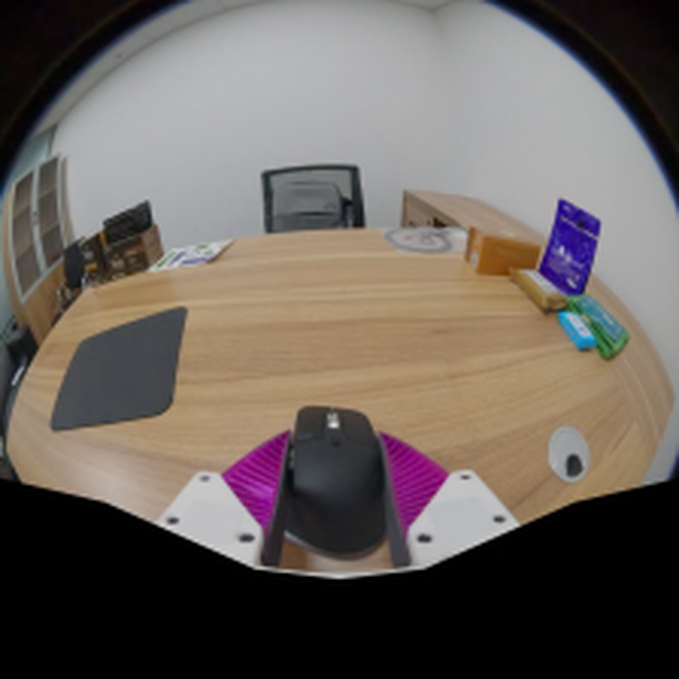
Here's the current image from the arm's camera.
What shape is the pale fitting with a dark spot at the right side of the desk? It is round.
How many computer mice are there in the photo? Just one
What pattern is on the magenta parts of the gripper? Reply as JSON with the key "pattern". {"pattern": "parallel ridges"}
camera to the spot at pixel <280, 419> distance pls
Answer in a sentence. Relative to the camera, the spot at pixel <280, 419> sits at a depth of 22.0 cm.
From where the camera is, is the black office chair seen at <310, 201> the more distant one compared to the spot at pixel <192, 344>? Yes
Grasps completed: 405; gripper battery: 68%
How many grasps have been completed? 405 grasps
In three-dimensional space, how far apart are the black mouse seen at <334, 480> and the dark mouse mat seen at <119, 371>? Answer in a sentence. The direct distance between the black mouse seen at <334, 480> and the dark mouse mat seen at <119, 371> works out to 31.7 cm.
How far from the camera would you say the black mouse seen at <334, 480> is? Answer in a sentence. The camera is separated from the black mouse seen at <334, 480> by 11.8 cm.
